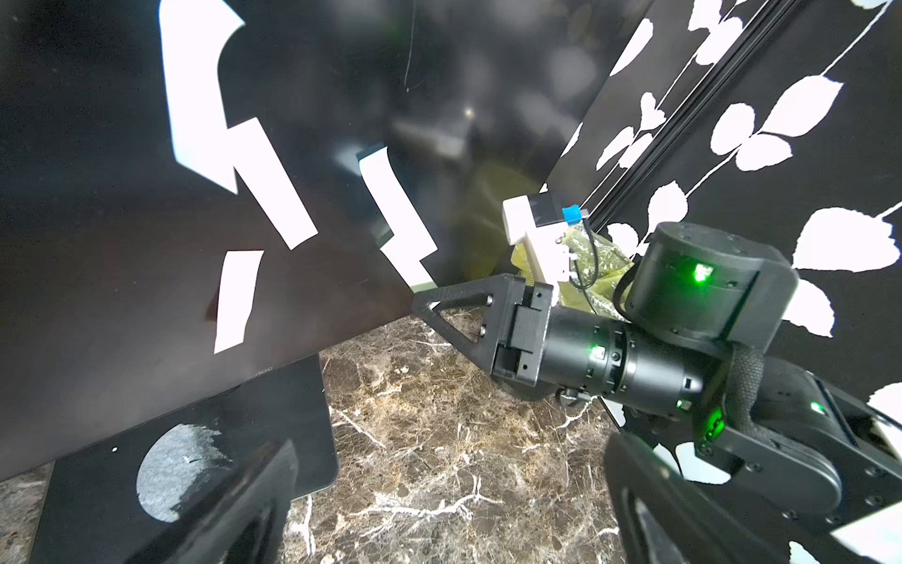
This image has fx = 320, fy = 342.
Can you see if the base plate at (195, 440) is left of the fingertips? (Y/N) Y
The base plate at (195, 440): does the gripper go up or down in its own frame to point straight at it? down
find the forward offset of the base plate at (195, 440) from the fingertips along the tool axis about 0.179 m
